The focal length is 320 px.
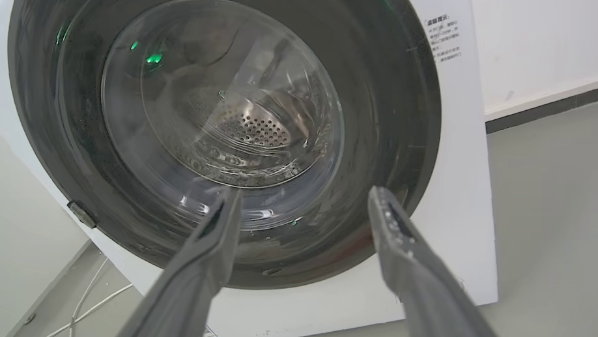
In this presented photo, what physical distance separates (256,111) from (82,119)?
221 mm

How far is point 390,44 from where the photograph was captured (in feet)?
0.987

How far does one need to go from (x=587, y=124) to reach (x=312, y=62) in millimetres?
970

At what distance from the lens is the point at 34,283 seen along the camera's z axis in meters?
1.136

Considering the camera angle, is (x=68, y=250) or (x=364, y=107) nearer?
(x=364, y=107)

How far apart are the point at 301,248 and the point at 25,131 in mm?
391

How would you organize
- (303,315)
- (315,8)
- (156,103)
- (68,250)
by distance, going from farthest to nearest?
(68,250)
(303,315)
(156,103)
(315,8)

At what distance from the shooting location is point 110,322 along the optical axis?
98.5 centimetres

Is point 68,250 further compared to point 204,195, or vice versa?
point 68,250

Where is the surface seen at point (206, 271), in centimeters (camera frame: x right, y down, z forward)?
(-2.3, 2.6, 8.0)

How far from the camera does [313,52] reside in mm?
340

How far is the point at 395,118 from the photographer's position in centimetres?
34.4

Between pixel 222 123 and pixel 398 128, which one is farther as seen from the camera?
pixel 222 123

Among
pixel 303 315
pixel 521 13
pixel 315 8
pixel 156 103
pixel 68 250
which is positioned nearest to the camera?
pixel 315 8

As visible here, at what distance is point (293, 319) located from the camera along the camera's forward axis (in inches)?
24.32

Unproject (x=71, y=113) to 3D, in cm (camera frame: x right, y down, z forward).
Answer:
(-28.5, -6.9, 39.7)

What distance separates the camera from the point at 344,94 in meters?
0.352

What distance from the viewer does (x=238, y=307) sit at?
1.977 feet

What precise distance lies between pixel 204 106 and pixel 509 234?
0.693 m

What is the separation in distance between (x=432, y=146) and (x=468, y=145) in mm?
89

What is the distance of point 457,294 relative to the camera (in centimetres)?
7.2

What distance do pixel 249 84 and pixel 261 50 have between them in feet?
0.171

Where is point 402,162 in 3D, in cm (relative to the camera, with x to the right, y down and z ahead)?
(11.7, -0.7, 36.6)
